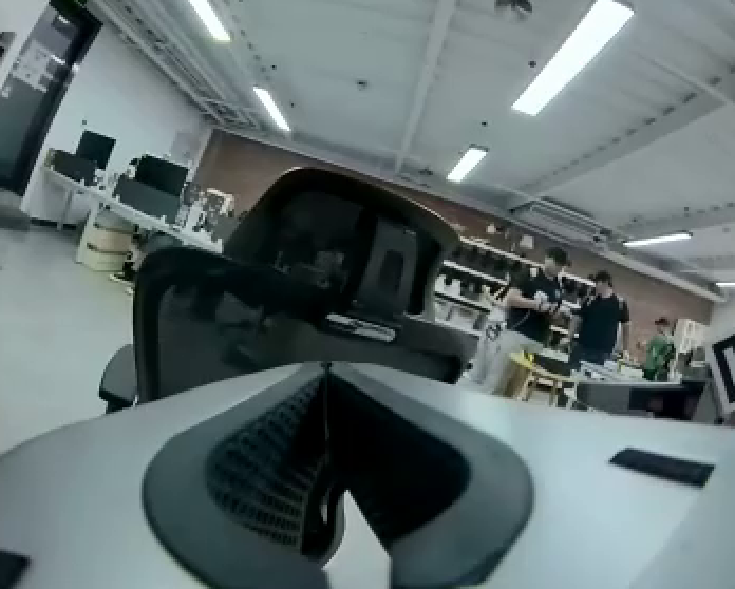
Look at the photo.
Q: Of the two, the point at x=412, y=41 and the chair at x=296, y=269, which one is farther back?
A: point at x=412, y=41
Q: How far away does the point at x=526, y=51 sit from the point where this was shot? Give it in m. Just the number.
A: 1.86
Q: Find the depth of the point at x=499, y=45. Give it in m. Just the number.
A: 1.88
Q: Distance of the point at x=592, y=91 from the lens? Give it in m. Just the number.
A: 2.04
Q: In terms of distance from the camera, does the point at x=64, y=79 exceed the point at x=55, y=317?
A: yes
